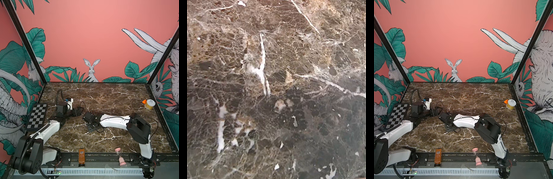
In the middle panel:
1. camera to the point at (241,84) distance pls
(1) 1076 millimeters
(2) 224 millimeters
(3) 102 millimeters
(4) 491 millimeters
(2)
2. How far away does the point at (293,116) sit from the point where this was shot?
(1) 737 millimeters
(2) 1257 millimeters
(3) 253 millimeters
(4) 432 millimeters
(3)
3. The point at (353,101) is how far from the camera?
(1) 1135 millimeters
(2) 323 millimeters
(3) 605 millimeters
(2)
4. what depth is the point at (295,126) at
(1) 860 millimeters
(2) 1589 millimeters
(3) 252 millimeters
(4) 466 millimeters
(3)
